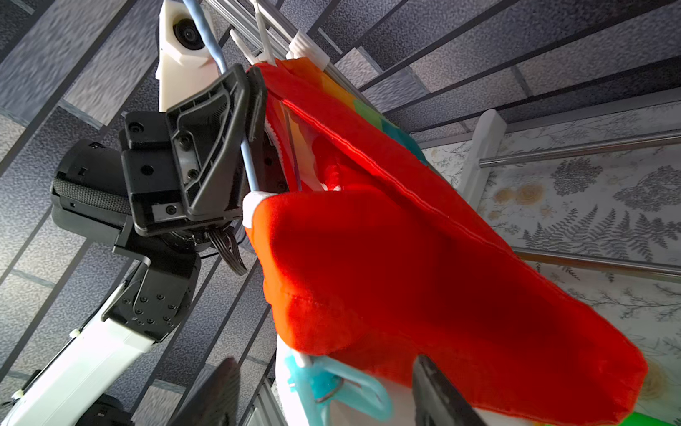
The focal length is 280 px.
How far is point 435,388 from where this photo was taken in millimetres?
79

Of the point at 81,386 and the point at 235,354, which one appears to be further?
the point at 235,354

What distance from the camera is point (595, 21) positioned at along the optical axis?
40.0 cm

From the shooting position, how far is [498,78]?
53.5 cm

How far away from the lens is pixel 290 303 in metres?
0.119

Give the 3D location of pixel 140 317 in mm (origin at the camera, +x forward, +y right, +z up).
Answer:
(250, -189, -91)

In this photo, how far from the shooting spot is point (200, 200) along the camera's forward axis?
0.156 metres

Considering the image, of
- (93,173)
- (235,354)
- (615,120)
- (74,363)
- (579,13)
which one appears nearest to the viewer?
(93,173)

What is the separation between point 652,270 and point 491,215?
8.07 inches

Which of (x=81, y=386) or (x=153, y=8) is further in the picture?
(x=153, y=8)

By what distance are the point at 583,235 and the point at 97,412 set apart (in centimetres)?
65.3

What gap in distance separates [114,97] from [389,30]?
0.592m

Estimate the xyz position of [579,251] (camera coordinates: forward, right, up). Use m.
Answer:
(0.389, 0.310, -0.047)

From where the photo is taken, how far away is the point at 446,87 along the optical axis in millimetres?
609

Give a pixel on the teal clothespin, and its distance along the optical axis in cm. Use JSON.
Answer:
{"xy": [329, 386], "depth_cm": 11.7}

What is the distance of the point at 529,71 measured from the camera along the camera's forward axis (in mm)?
499

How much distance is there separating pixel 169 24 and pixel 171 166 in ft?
0.293

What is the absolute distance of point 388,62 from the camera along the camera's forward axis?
62.1 cm
